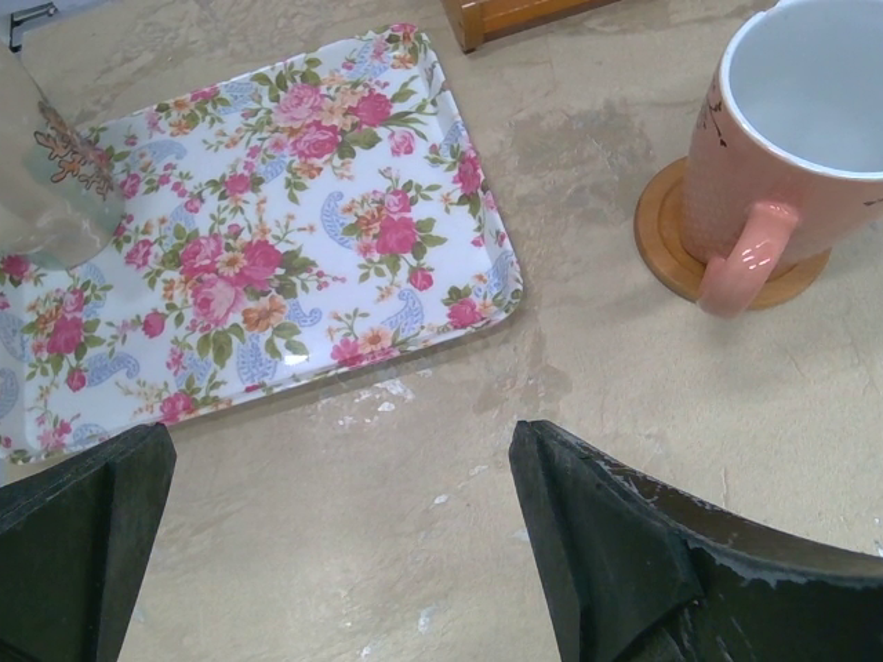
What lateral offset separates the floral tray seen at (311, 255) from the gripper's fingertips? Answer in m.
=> Left: 0.028 m
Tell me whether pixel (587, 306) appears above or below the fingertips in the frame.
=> Above
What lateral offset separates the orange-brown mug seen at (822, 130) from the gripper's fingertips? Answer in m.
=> Right: 0.198 m
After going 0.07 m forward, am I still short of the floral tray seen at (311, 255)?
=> Yes
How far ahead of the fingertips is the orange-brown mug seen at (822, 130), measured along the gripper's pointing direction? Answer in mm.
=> 151 mm
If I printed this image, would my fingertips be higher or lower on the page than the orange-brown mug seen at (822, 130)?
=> Lower
